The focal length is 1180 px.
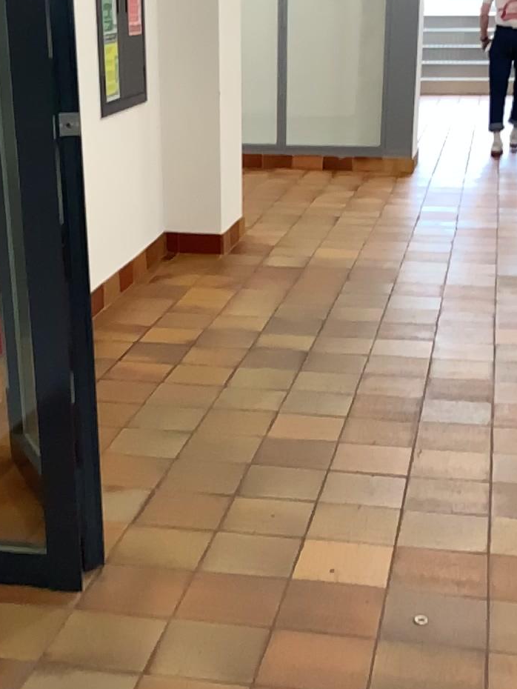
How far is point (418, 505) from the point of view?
343 centimetres

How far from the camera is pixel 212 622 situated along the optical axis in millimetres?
2799

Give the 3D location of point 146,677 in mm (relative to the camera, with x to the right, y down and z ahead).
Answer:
(-249, 737, 2567)

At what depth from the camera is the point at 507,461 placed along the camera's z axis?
375 centimetres

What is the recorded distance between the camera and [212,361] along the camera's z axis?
4.68m

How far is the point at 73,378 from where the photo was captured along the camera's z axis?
344cm

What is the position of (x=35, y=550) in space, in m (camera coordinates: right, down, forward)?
(-0.59, 0.54, 3.07)

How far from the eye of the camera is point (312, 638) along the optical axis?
2.73 metres

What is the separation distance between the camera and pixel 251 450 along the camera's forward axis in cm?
384

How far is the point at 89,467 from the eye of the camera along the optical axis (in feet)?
11.3

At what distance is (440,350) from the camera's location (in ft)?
15.8
